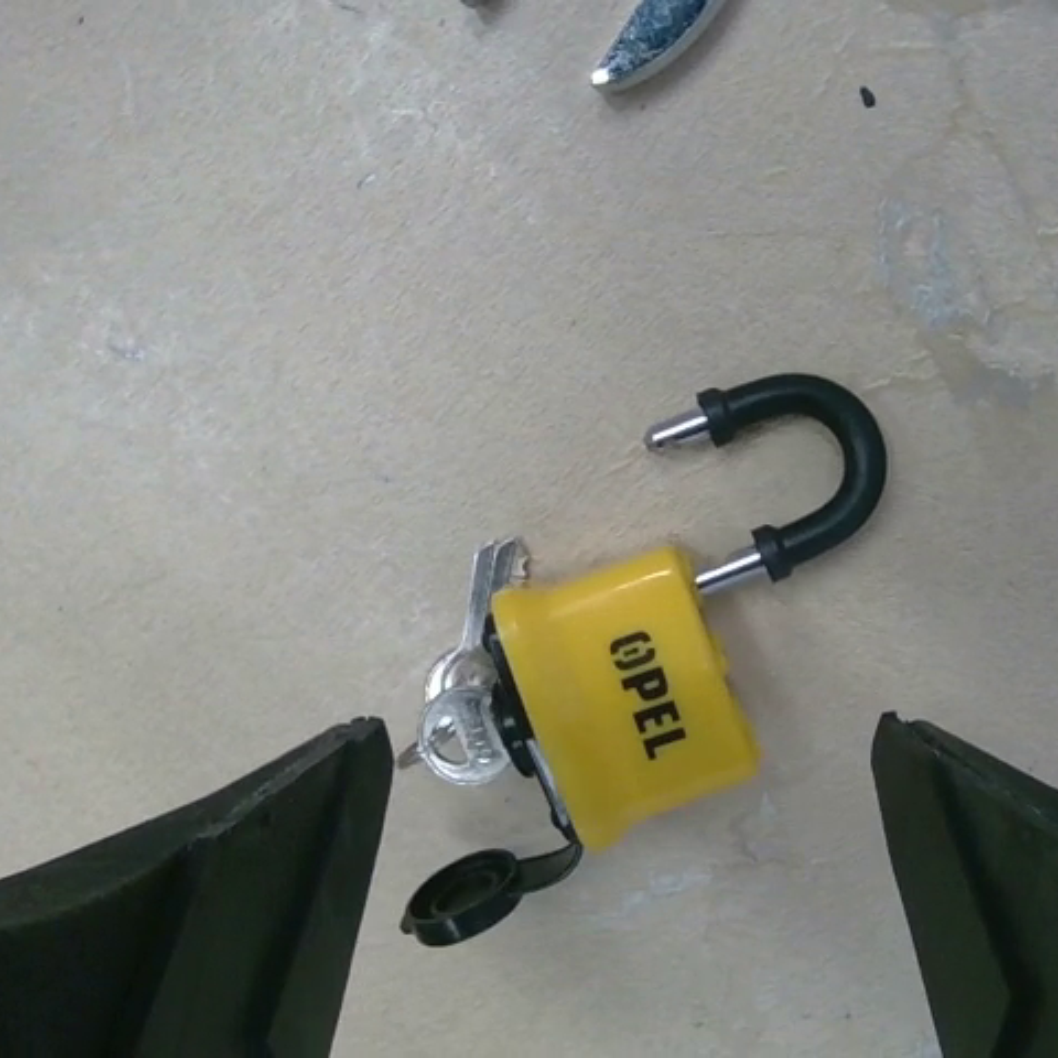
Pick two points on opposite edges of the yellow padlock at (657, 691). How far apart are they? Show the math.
Physical size ≈ 4.7 cm
Opposite edges: (551, 587), (747, 778)
Apparent size = √((747 - 551)² + (778 - 587)²) = 274 px
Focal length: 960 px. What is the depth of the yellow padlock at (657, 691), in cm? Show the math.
Distance from the camera = focal length × physical size / apparent size = 960 × 4.7 / 274 = 16.5 cm
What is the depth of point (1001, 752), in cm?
18.9
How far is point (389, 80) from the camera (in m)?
0.17
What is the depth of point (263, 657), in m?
0.20
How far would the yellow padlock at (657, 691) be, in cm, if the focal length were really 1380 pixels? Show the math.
Distance from the camera = focal length × physical size / apparent size = 1380 × 4.7 / 274 = 23.7 cm
